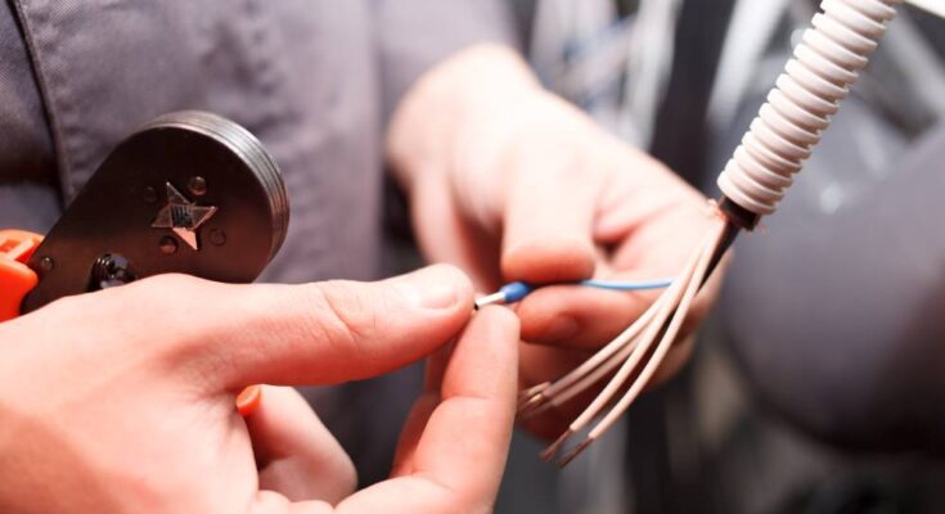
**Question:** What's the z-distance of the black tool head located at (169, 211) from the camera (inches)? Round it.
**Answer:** 10 in.

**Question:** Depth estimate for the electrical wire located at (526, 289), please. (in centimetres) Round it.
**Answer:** 30 cm.

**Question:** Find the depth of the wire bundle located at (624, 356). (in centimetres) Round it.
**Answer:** 28 cm.

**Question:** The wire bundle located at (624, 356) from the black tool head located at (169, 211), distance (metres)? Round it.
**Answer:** 0.10 m.

